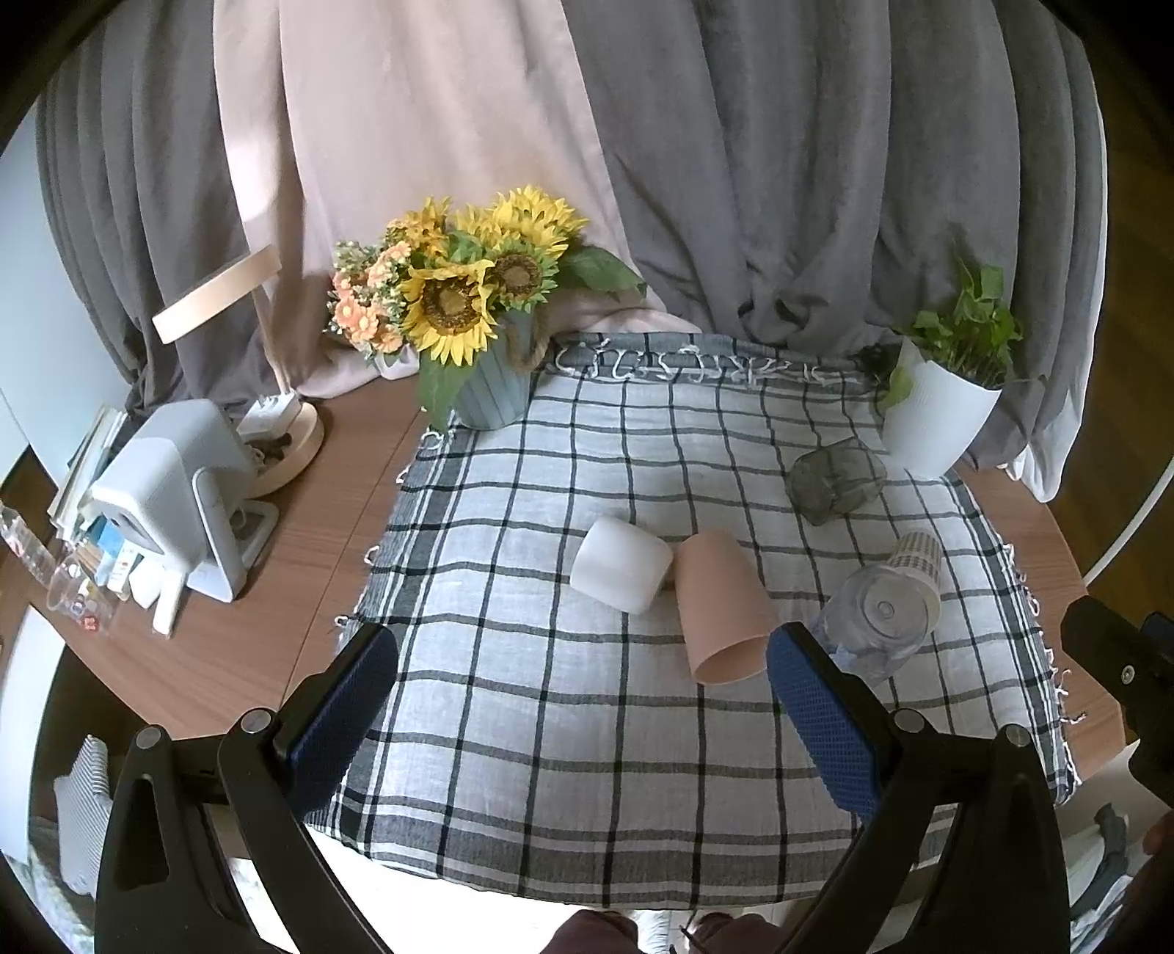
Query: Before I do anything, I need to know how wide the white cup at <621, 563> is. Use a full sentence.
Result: Width-wise, the white cup at <621, 563> comes in at 6.8 centimeters.
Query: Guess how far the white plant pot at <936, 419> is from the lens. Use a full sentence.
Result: The white plant pot at <936, 419> appears at a camera distance of 38.0 centimeters.
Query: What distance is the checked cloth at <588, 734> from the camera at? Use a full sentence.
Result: The checked cloth at <588, 734> has a depth from the camera of 29.3 centimeters.
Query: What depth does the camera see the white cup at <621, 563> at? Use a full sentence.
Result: Along the camera's viewing axis, the white cup at <621, 563> is 32.7 centimeters out.
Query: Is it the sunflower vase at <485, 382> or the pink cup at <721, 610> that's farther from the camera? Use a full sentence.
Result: Of the sunflower vase at <485, 382> and the pink cup at <721, 610>, the one farther from the camera is the sunflower vase.
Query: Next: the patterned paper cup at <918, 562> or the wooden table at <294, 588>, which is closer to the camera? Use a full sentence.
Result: Looking at the patterned paper cup at <918, 562> and the wooden table at <294, 588>, the camera sits closer to the patterned paper cup.
